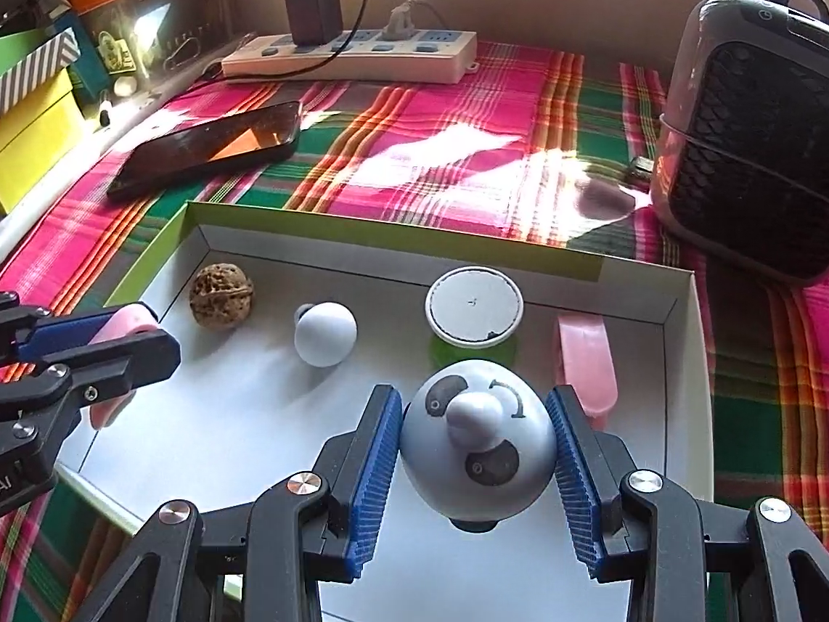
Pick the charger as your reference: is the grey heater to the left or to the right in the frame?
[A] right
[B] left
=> [A]
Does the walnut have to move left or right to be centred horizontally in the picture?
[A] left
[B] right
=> [B]
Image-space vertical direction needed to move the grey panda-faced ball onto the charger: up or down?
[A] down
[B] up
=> [B]
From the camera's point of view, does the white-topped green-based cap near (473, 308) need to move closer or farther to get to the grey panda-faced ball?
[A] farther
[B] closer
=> [B]
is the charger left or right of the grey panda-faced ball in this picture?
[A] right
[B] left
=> [B]
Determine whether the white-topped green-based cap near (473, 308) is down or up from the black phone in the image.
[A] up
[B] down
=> [B]
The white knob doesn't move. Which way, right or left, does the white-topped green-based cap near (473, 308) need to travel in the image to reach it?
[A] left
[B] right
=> [A]
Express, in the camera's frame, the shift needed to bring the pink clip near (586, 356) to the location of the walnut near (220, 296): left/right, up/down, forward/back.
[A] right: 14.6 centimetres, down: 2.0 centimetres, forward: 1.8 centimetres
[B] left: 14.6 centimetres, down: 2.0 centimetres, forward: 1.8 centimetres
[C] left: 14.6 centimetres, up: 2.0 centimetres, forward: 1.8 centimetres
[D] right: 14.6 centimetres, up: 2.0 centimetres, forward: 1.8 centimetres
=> [C]
